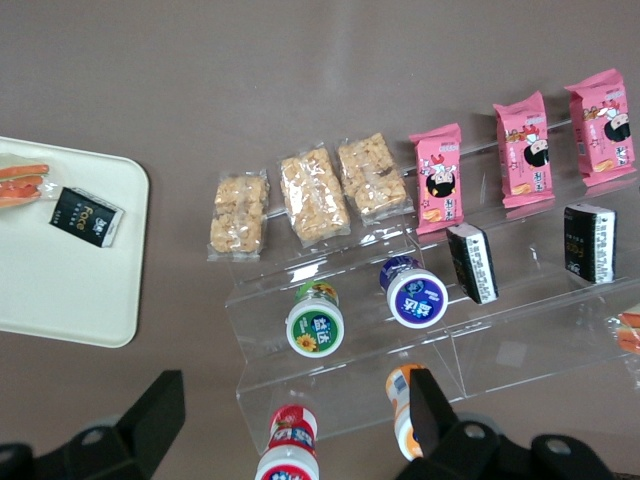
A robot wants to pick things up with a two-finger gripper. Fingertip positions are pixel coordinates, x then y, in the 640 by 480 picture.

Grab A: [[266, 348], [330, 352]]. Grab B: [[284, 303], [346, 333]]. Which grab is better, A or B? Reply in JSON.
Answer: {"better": "B", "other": "slips"}

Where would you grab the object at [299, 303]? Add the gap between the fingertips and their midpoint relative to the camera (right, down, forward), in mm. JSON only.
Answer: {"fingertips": [[279, 317], [352, 321]], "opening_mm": 75, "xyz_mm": [-9, 80, 392]}

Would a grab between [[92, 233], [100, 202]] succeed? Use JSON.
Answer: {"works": false, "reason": "too_narrow"}

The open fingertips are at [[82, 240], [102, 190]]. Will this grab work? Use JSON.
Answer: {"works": true}

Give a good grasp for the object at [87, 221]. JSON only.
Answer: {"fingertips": [[83, 244], [101, 187]]}

